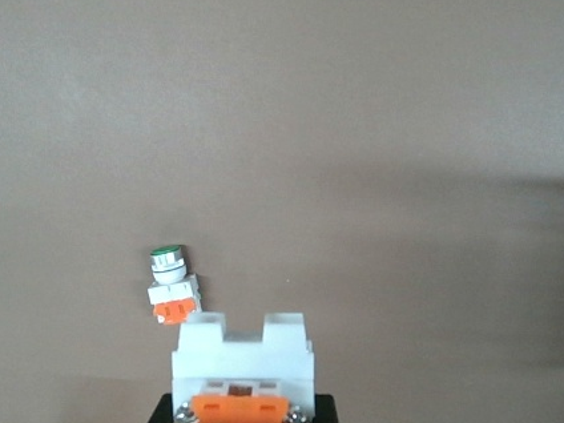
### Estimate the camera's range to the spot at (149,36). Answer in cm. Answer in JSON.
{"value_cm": 42}

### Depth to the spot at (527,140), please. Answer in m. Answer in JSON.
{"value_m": 0.43}

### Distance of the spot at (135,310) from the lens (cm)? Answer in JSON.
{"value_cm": 46}

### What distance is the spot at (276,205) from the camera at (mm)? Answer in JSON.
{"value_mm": 442}

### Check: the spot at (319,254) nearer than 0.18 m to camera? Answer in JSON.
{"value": false}

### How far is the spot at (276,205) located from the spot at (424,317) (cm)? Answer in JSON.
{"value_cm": 17}

